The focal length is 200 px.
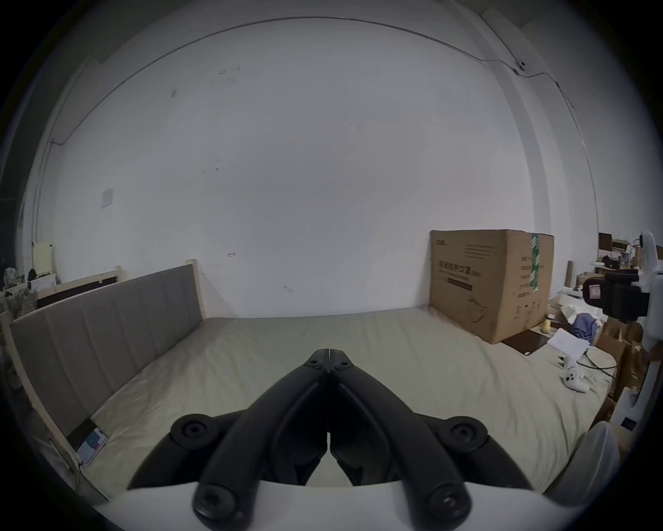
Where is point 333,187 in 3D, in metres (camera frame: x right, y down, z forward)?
(0.011, -0.459, 1.085)

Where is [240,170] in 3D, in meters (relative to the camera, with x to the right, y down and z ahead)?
(-0.550, -0.577, 1.018)

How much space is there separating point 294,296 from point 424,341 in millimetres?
754

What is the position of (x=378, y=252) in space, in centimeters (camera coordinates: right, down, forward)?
(28.4, -8.2, 116.4)

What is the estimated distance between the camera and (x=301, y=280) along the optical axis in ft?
3.749

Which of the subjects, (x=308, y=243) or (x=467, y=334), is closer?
(x=467, y=334)

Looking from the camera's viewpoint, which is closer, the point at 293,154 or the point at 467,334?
the point at 467,334

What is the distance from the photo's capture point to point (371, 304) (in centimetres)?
120.3

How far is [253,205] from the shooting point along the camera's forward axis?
41.62 inches

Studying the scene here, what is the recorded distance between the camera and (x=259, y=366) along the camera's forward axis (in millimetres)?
632

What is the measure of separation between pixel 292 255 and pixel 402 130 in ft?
3.598

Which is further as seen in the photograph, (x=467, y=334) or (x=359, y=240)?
(x=359, y=240)

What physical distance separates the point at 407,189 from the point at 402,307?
76.5 cm

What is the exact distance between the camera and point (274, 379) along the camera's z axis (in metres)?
0.563

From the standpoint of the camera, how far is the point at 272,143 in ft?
3.316

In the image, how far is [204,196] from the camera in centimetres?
101.3

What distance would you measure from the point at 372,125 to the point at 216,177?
3.426ft

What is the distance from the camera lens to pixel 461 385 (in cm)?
45.1

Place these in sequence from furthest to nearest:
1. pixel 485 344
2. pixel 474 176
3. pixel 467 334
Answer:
1. pixel 474 176
2. pixel 467 334
3. pixel 485 344

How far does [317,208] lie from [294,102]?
0.763 metres

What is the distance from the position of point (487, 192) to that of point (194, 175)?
2.131m

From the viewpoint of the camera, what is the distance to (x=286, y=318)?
3.632 ft

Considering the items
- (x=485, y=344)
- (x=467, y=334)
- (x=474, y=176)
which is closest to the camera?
(x=485, y=344)
